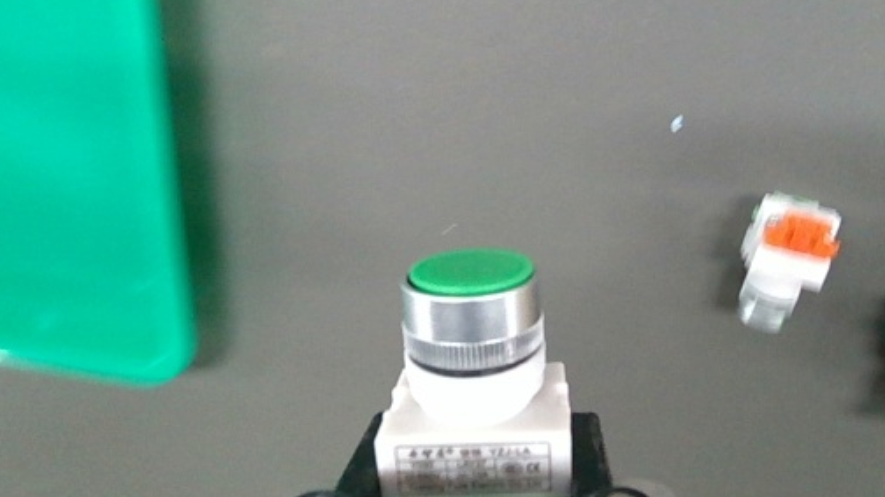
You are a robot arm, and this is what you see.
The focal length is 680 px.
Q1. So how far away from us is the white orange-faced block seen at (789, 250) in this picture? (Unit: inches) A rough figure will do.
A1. The white orange-faced block seen at (789, 250) sits about 13 inches away.

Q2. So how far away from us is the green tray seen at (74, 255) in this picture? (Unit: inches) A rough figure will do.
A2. The green tray seen at (74, 255) sits about 16 inches away.

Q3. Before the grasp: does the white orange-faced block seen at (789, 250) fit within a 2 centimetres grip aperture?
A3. no

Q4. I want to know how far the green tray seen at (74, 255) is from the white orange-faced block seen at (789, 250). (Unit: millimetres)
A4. approx 416 millimetres

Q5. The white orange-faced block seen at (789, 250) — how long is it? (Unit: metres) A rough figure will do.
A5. Approximately 0.07 metres.

